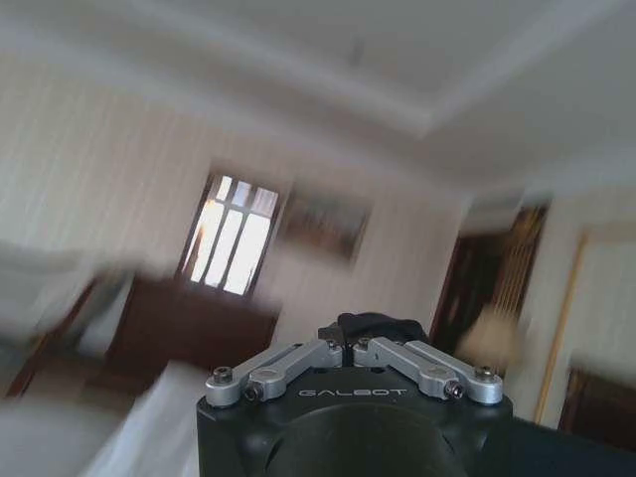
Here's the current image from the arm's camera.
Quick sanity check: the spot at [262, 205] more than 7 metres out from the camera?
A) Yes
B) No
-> B) No
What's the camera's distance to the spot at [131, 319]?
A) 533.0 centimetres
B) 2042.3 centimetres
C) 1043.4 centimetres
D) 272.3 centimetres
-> D) 272.3 centimetres
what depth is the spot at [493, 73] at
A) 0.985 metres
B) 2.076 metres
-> B) 2.076 metres
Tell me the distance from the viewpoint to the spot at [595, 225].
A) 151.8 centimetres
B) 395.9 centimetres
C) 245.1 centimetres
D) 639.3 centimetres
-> C) 245.1 centimetres
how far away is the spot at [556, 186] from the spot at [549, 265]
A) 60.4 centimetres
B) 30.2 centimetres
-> A) 60.4 centimetres
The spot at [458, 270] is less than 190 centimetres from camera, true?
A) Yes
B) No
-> B) No
